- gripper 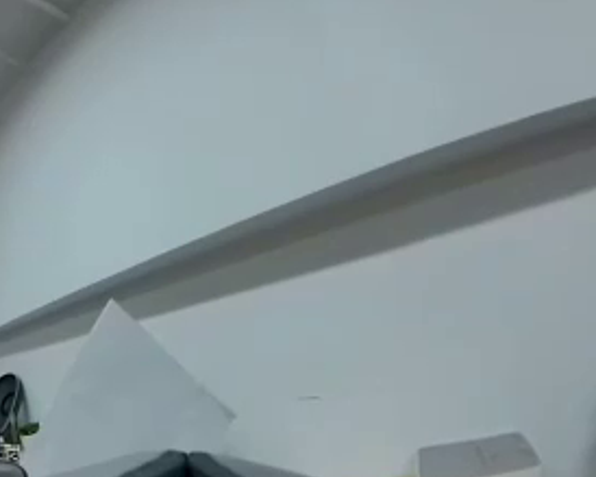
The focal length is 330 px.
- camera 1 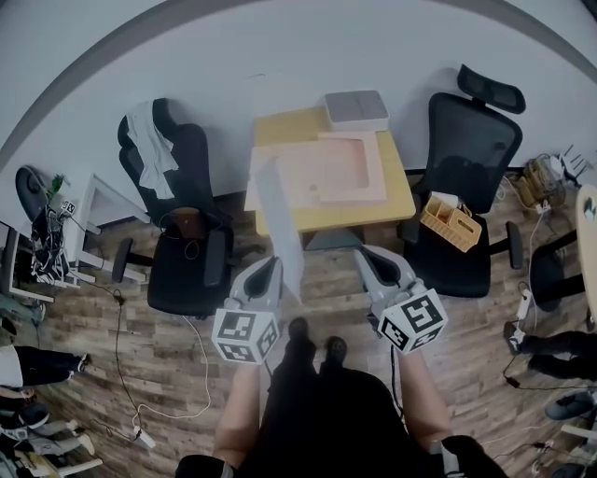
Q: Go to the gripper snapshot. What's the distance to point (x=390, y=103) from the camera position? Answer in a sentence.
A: It's 82.0 cm away.
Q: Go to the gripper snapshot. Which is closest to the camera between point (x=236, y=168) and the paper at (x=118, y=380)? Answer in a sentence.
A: The paper at (x=118, y=380) is closer.
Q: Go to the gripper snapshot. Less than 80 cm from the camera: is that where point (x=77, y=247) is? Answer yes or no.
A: no
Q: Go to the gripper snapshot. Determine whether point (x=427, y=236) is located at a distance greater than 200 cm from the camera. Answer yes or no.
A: no
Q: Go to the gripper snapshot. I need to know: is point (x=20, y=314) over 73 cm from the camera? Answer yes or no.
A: yes
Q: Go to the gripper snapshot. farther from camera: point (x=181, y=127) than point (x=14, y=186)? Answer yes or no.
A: no
